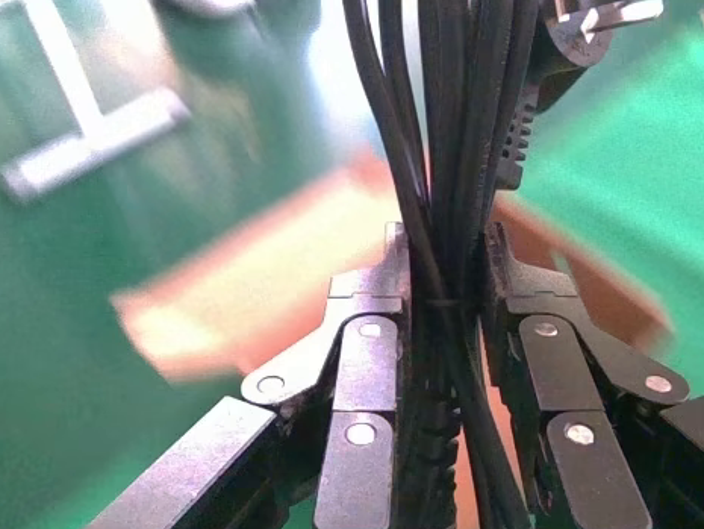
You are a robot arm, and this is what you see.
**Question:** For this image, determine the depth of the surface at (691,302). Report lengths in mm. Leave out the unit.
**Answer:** 497

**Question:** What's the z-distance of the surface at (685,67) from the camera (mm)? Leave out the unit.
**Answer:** 664

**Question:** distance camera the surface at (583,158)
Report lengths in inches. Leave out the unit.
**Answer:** 23.5

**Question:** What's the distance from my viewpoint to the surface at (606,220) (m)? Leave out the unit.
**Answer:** 0.553

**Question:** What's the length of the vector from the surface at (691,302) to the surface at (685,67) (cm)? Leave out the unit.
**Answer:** 30.5

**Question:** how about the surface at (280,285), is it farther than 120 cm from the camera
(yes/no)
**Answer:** No.

